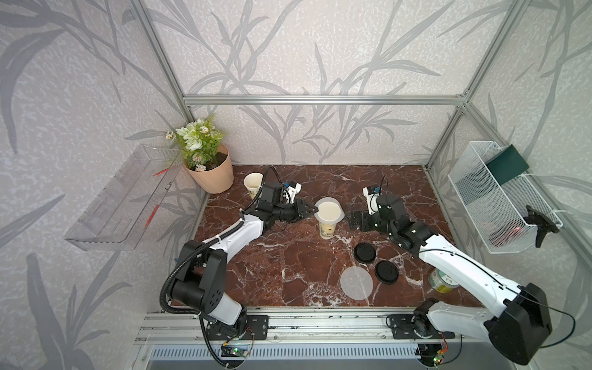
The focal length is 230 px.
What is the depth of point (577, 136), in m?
0.580
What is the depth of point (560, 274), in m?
0.621
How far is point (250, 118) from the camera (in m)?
1.050
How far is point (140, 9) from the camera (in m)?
0.711
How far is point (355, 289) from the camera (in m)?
0.835
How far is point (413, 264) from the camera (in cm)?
89.1
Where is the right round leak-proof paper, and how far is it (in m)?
(356, 282), 0.847 m
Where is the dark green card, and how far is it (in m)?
(507, 165), 0.730 m
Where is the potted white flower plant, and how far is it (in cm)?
(207, 159), 103.8 cm
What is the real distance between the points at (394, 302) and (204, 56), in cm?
113.2
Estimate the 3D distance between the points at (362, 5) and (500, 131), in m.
0.649
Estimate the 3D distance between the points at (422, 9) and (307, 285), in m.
1.023
